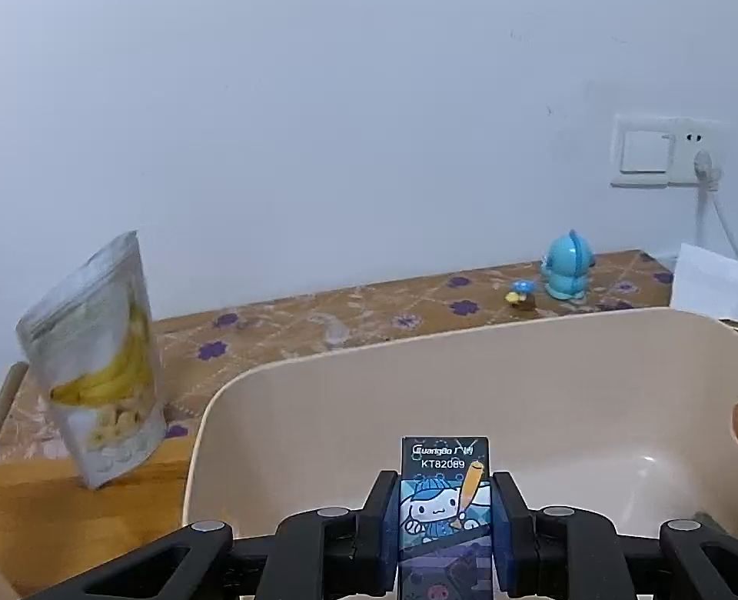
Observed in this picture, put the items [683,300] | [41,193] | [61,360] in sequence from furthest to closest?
[41,193] > [683,300] > [61,360]

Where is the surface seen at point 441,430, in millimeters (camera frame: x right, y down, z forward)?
(42, 76, 326)

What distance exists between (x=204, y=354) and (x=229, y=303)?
9.2 cm

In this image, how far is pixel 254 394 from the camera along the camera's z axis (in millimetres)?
289

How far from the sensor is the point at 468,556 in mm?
118

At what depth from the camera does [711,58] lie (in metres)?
0.569

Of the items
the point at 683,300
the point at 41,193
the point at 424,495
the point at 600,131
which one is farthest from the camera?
the point at 600,131

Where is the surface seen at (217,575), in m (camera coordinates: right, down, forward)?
(-0.026, 0.044, 0.084)

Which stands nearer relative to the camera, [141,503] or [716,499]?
[716,499]

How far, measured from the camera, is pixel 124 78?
0.477 metres

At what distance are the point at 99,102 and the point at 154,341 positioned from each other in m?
0.243

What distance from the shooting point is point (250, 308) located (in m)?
0.595

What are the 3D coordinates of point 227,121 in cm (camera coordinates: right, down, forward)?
(-13.7, -17.0, 51.8)

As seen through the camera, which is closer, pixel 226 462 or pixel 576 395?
pixel 226 462

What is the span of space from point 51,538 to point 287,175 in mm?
387

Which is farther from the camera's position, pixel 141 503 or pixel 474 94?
pixel 474 94

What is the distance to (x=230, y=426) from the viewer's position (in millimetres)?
277

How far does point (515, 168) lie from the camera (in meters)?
0.596

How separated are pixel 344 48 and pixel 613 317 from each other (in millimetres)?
359

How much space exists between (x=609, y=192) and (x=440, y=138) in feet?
0.731

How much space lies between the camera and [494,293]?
0.589 m

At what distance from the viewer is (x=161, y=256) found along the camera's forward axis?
564 millimetres

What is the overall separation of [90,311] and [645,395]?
1.203 feet
